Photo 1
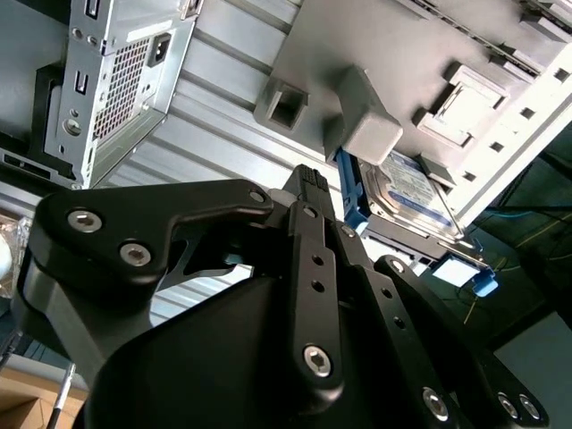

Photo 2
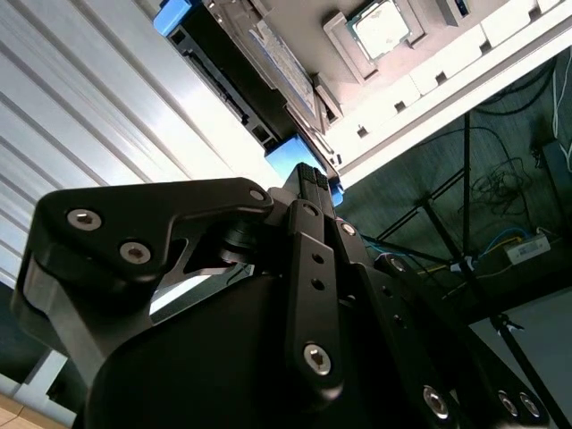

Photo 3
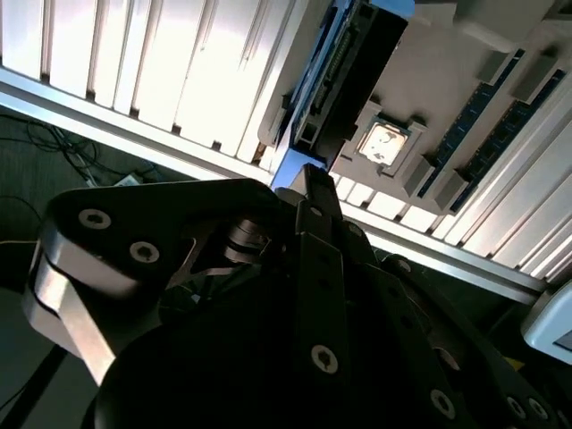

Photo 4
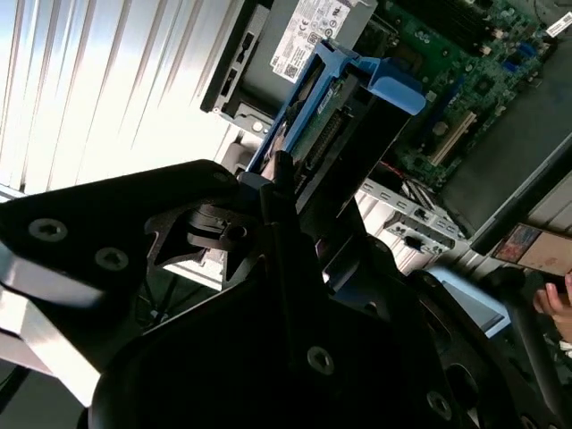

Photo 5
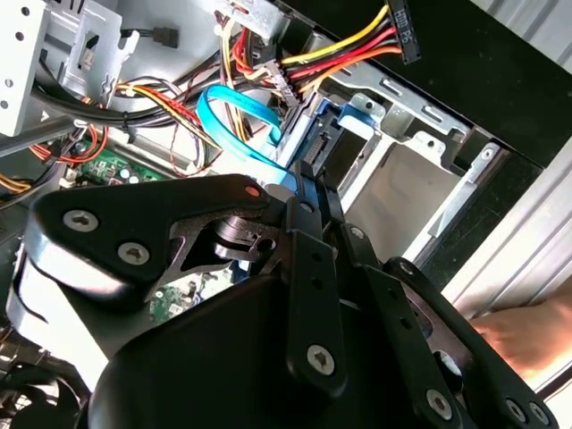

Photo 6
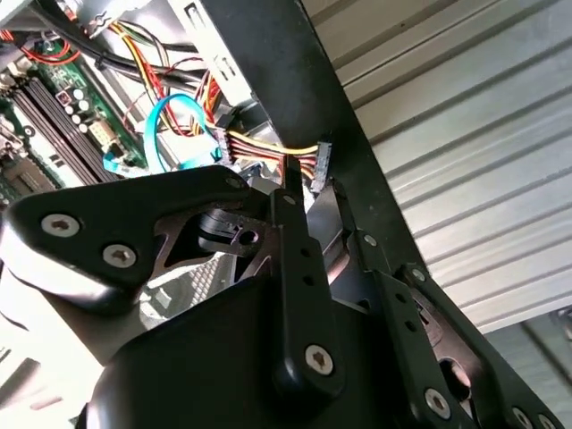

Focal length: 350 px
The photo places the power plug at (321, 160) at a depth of 0.153 meters.
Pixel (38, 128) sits 0.326 meters from the camera.
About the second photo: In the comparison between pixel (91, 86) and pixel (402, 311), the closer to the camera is pixel (402, 311).
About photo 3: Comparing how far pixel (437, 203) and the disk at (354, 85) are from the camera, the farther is pixel (437, 203).
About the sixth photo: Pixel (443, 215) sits 0.379 meters from the camera.
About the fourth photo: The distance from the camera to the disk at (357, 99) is 0.124 meters.
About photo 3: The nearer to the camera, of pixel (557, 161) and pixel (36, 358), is pixel (557, 161).
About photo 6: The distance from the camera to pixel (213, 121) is 0.174 meters.
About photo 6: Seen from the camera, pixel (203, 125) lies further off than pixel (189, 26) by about 0.074 meters.
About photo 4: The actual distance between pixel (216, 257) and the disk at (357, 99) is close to 0.536 meters.
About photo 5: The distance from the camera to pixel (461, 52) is 0.139 meters.
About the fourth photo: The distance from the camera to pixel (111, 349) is 0.063 meters.
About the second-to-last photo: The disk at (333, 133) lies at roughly 0.172 meters from the camera.
